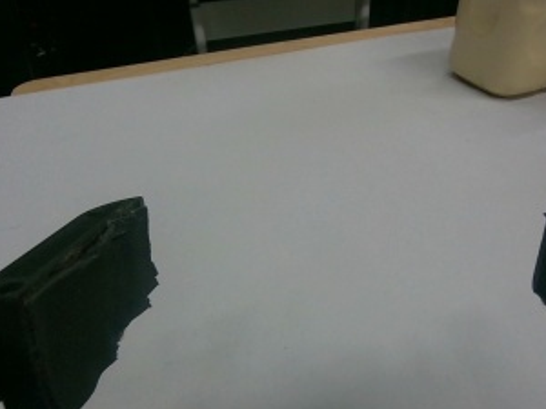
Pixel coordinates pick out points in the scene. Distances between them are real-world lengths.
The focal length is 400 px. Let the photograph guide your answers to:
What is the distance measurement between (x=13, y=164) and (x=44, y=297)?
0.272 metres

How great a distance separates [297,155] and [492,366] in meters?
0.172

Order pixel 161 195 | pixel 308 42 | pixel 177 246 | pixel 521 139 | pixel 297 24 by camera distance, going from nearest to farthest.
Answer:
pixel 177 246 < pixel 161 195 < pixel 521 139 < pixel 308 42 < pixel 297 24

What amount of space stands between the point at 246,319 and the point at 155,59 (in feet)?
5.260

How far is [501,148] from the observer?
10.42 inches

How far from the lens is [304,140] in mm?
288

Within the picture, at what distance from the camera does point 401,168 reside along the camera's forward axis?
25.4 cm

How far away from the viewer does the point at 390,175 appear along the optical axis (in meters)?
0.249

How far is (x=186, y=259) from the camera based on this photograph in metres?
0.207

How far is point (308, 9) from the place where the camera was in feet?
5.650

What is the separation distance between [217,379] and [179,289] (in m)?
0.050

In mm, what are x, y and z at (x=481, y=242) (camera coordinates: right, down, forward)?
(109, 20, 198)

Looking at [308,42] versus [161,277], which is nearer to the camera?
[161,277]

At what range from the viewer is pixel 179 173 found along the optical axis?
266 millimetres

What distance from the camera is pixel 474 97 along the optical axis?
328mm

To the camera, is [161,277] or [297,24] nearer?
[161,277]

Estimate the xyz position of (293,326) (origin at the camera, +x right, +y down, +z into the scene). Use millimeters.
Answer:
(9, 53, 171)

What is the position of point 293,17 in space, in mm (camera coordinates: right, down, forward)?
(95, -830, 1726)

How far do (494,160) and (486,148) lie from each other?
0.052ft

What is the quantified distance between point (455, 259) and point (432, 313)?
0.038m

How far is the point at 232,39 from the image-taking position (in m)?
1.703

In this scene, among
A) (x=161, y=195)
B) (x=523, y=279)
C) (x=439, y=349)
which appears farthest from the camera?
(x=161, y=195)
